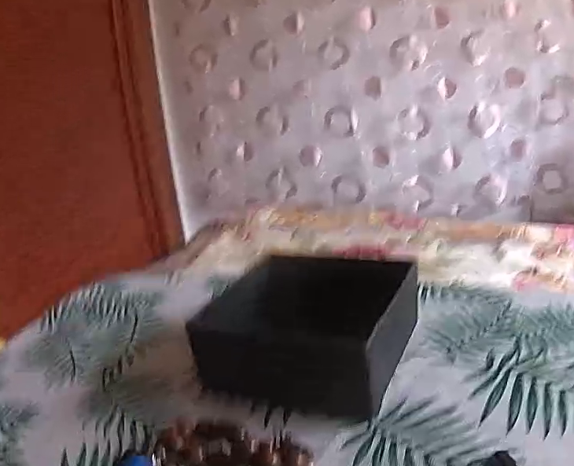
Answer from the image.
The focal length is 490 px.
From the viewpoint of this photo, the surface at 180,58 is 234.3 centimetres away.
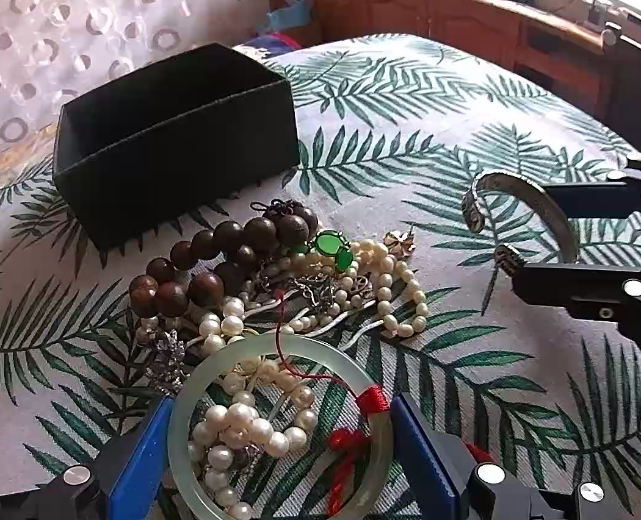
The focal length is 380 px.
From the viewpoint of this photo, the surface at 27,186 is 25.5 centimetres away.
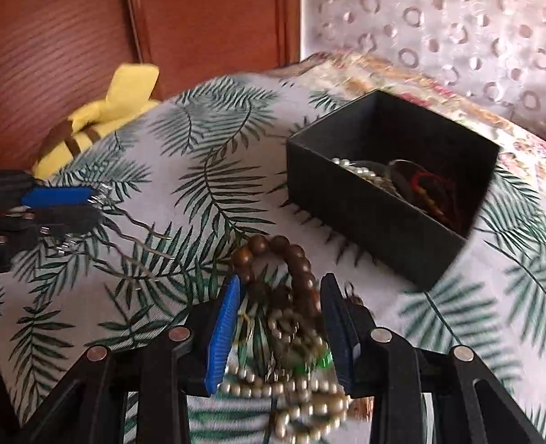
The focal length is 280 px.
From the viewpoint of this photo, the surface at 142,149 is 28.9 centimetres away.
